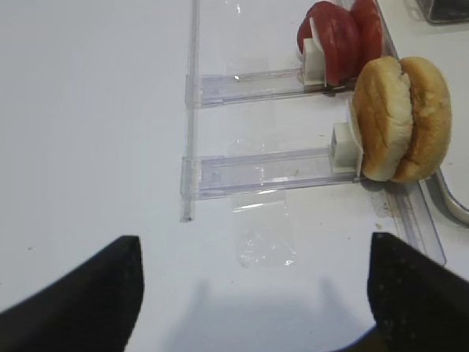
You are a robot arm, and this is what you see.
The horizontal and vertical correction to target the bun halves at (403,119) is 9.5cm right and 1.2cm up.
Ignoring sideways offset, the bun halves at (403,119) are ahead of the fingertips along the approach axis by 13.5cm.
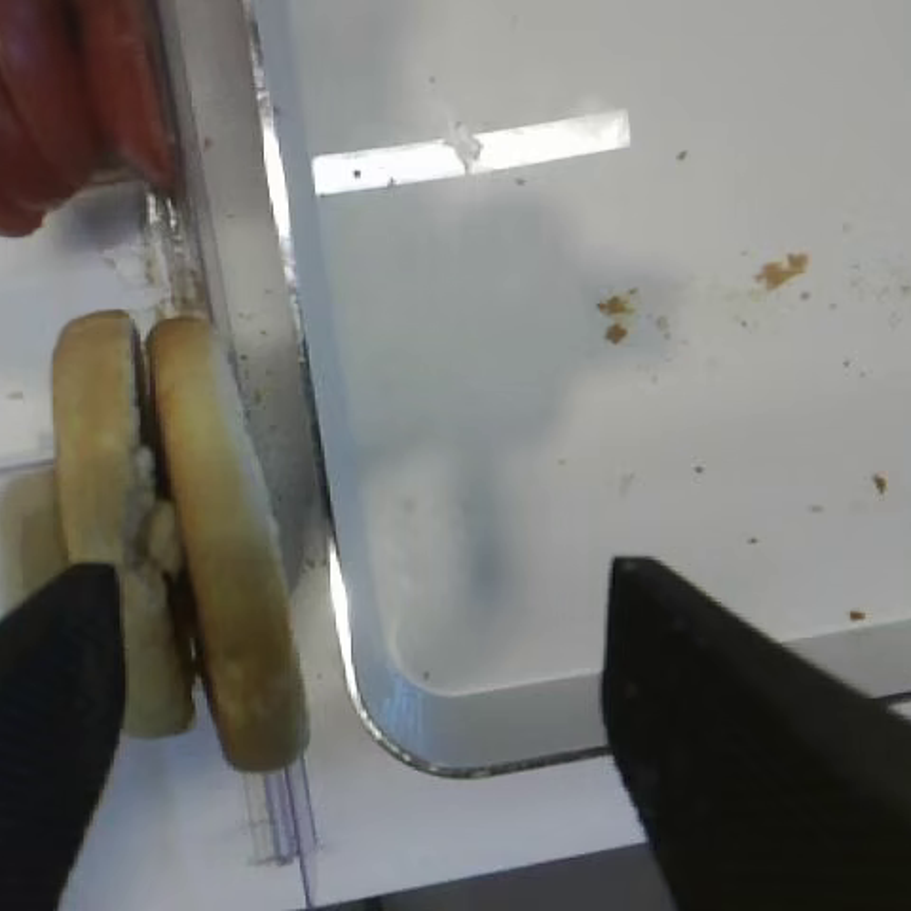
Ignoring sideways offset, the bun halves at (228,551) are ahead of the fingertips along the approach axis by 3.0cm.
